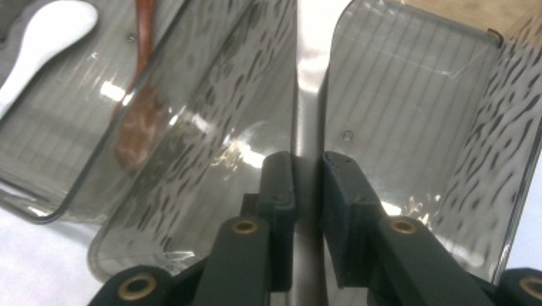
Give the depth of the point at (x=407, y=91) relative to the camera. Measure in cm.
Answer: 22.1 cm
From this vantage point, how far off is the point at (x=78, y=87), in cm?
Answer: 23.6 cm
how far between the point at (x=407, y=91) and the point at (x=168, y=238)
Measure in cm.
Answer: 19.2 cm
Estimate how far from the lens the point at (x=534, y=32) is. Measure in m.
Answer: 0.185 m
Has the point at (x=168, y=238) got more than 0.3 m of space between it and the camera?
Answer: nope
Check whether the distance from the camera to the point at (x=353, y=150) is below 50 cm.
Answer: yep
